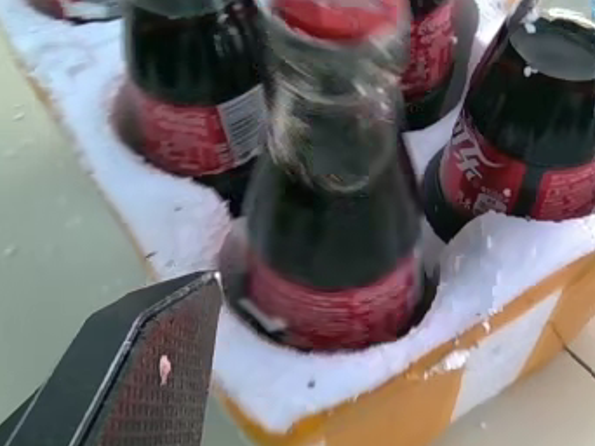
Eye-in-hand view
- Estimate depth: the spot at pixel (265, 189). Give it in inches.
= 6.4
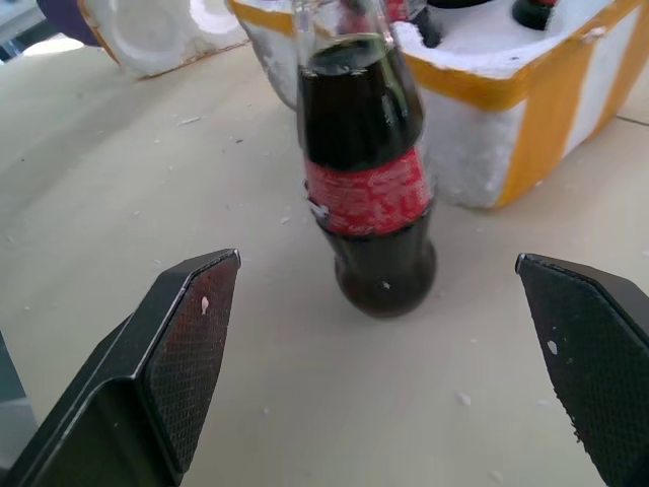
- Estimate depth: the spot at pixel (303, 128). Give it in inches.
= 5.8
